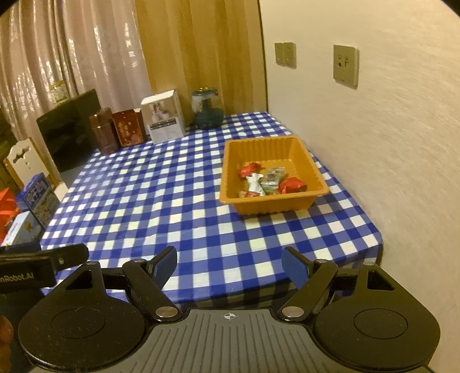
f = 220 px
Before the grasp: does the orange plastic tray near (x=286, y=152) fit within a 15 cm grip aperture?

No

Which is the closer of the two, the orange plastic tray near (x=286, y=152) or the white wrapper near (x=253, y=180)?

The nearer one is the white wrapper.

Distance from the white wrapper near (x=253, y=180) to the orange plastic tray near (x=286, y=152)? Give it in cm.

That's roughly 17.2 cm.

